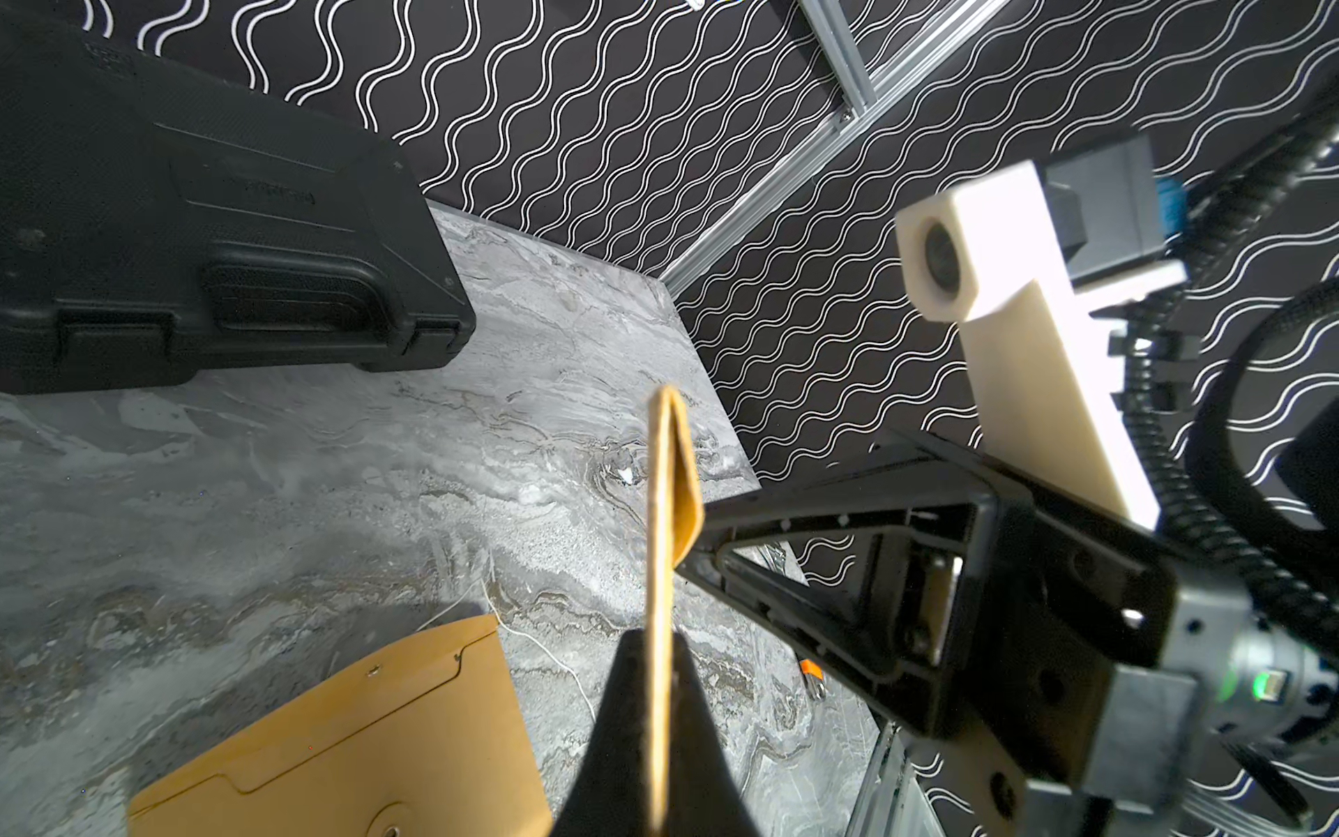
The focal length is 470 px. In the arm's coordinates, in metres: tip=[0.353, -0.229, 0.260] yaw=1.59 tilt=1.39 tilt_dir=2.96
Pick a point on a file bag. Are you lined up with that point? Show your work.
File bag: pixel (660, 522)
Where the gripper would land, going straight down: (272, 818)
Error right in the image ≈ -0.022 m (as if seen from straight overhead; perspective puts the point's pixel right of the landing spot)
Error up in the image ≈ 0.010 m
Image right, in the arm's axes = (cos(yaw), sin(yaw)) = (cos(1.59), sin(1.59)) = (-0.019, 1.000)
Image up, in the arm's axes = (-sin(yaw), cos(yaw)) = (-1.000, -0.019)
Move = error right · image right + error up · image up = -0.022 · (-0.019, 1.000) + 0.010 · (-1.000, -0.019) = (-0.010, -0.022) m
Target = tip + move = (0.353, -0.229) + (-0.010, -0.022) = (0.343, -0.251) m
Distance to move = √((-0.010)² + (-0.022)²) = 0.024 m
Lined up (within 0.02 m)? 0.024 ≥ 0.02, so no
